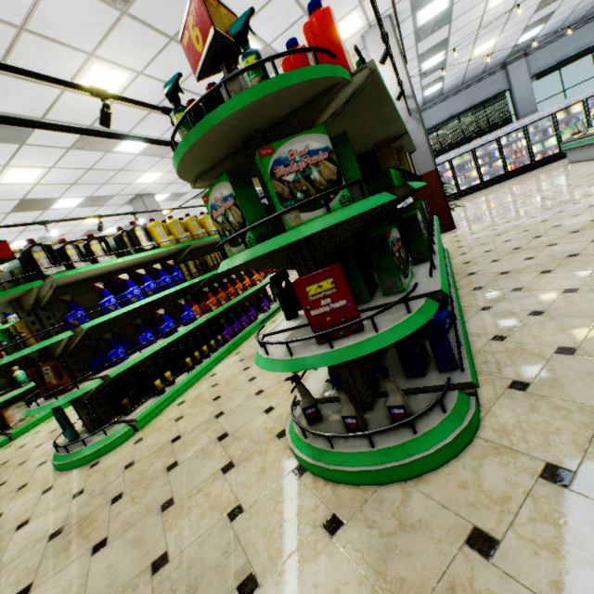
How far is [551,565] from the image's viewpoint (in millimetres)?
977

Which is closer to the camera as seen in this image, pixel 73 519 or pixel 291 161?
pixel 291 161

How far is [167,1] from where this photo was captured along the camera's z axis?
416 cm

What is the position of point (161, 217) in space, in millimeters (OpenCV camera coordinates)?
(-5301, -3094, 11578)

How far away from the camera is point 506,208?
24.1ft

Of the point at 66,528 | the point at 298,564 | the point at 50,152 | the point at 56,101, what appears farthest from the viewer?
the point at 50,152

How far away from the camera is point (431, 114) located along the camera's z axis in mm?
15273

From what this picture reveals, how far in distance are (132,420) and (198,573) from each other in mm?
2435

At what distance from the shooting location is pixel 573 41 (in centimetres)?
1255

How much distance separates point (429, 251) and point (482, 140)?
15507mm

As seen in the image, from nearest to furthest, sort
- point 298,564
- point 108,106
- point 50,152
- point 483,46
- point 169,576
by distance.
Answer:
point 298,564
point 169,576
point 108,106
point 50,152
point 483,46

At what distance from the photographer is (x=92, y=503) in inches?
94.0

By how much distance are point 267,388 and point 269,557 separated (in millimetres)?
1744

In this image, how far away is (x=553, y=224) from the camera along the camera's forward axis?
4539 millimetres

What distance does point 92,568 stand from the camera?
68.8 inches

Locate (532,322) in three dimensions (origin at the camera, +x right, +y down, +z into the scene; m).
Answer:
(1.84, 0.20, 2.32)

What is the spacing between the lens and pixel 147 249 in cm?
417

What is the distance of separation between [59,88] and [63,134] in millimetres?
1390

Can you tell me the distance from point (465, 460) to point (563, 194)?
7.37m

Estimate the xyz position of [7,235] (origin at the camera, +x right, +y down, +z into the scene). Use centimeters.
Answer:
(-938, -200, 963)

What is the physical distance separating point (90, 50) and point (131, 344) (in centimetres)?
440

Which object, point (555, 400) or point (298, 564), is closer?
point (298, 564)

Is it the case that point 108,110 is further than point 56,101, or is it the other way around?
point 56,101
